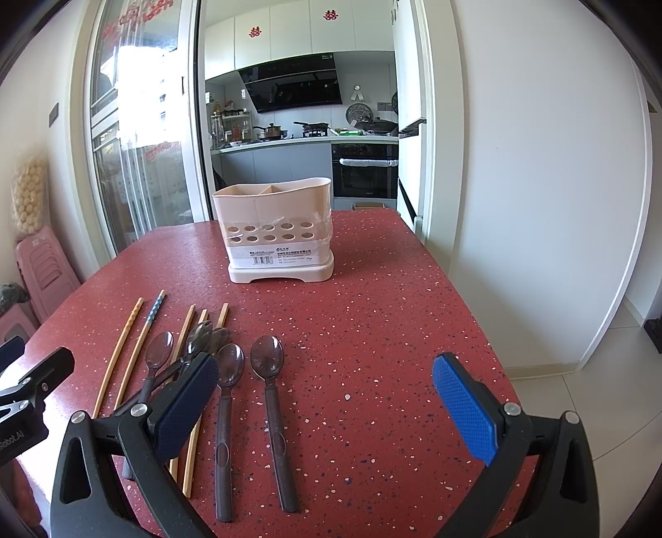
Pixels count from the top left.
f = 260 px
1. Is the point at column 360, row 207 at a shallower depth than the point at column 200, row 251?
no
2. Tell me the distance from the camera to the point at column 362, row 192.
It's about 194.9 cm away.
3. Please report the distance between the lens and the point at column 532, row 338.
About 60.9 cm from the camera.
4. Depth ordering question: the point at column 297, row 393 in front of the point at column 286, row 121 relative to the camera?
yes
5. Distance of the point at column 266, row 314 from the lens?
That's 29.4 cm.
